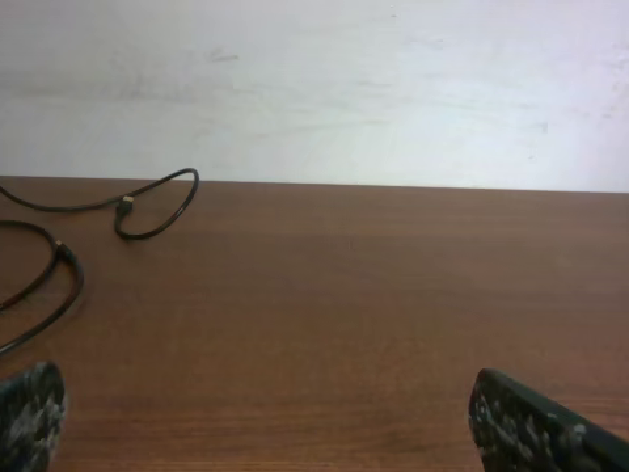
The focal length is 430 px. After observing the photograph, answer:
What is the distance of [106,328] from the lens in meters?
0.34

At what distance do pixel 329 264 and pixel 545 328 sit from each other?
20.6 centimetres

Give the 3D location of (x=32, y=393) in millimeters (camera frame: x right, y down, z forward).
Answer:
(-54, 30, 76)

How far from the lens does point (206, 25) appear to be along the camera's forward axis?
513 mm

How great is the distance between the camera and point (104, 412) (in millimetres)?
271

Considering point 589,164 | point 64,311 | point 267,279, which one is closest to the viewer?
point 64,311

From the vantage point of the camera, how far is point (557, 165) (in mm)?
666

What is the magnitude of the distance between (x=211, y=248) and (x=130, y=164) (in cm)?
22.7

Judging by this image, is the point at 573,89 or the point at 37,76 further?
the point at 573,89

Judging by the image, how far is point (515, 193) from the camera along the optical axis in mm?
670

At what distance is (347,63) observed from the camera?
0.56m

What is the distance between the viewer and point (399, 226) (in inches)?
21.38

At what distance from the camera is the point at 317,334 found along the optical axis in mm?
358

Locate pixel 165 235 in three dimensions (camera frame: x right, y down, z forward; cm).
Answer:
(-17.0, -0.1, 47.4)

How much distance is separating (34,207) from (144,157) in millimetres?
156

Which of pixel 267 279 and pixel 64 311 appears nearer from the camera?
pixel 64 311

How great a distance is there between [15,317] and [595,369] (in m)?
0.48
